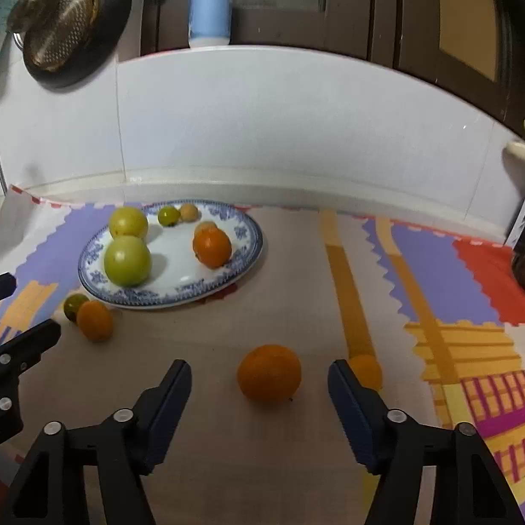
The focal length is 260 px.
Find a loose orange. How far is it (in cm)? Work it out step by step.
Location: (269, 373)
Endpoints: (238, 386), (300, 364)
Size in the image = √((300 − 238)² + (386 − 364)²) = 66 px
Actual size ≈ 4.1 cm
Distance from the camera = focal length × actual size ÷ size in the image = 260 × 4.1 ÷ 66 = 16.2 cm
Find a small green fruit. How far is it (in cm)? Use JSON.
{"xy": [74, 306], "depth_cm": 18.9}
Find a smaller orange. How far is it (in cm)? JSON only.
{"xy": [95, 321], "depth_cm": 17.9}
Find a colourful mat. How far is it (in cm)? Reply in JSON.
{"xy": [448, 298], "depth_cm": 25.8}
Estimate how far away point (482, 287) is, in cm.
28.1
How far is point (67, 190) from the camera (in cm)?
35.6
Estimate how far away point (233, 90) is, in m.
0.269
